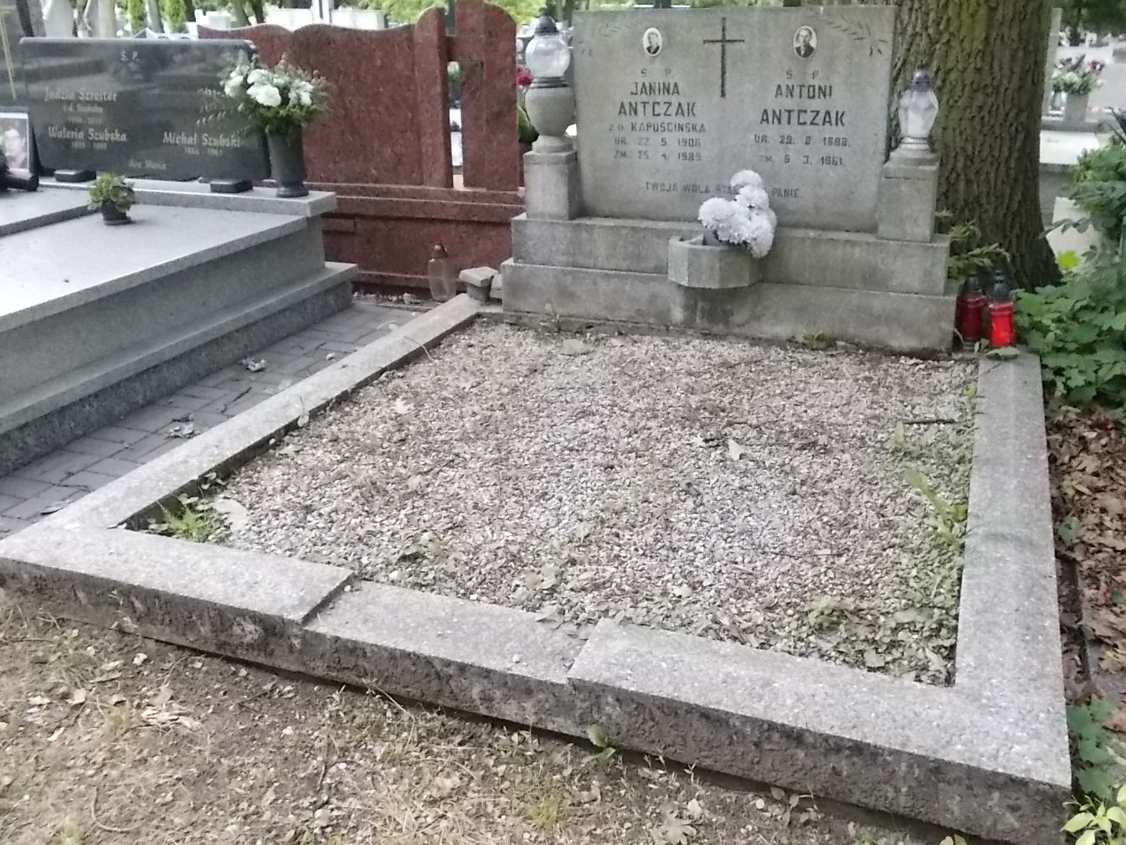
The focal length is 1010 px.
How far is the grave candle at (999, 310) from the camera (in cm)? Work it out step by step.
Endpoints: (999, 272), (1002, 348)
True span ≈ 27.2 cm
Apparent span = √((1002 - 999)² + (348 - 272)²) = 76 px
Depth = focal length × true span / apparent span = 1010 × 27.2 / 76 = 361.5 cm
